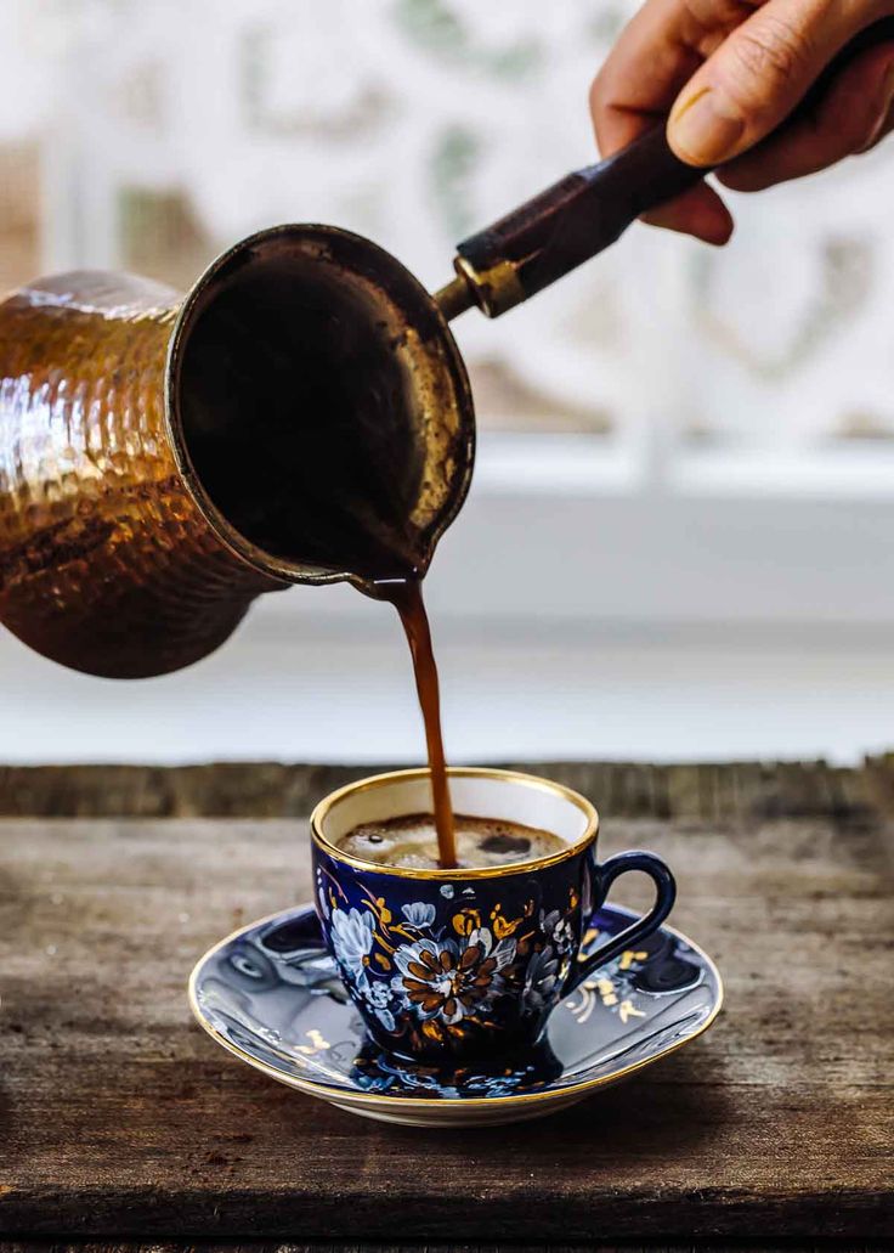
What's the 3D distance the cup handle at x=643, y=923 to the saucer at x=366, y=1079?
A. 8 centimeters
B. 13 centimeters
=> A
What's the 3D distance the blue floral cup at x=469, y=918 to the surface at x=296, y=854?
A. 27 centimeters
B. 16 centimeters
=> B
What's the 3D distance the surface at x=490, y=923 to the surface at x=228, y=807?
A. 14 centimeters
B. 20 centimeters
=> B
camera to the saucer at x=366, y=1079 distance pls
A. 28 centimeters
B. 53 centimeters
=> B
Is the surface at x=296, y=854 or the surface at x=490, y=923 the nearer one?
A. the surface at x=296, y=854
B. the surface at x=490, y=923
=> B
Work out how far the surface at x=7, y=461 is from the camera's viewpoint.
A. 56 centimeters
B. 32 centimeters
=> A
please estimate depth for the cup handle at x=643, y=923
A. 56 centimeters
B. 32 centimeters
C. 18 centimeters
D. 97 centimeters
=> A
